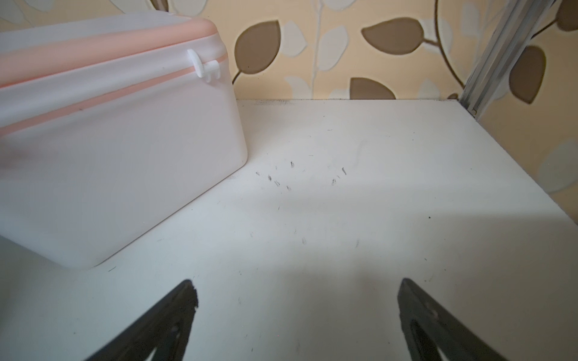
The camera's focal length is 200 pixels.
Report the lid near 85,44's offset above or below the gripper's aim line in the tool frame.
10.2 cm up

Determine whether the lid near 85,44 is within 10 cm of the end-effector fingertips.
No

